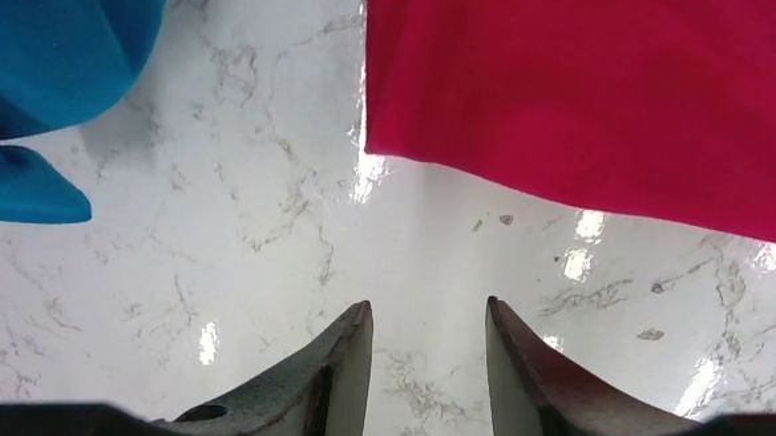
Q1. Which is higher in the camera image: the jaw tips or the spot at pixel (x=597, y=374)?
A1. The jaw tips.

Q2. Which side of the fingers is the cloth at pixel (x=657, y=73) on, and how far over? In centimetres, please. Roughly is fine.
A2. 7 to the right

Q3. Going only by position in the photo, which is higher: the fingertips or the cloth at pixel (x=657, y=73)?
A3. The cloth at pixel (x=657, y=73).

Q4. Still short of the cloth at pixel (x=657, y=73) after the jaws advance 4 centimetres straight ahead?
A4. Yes.

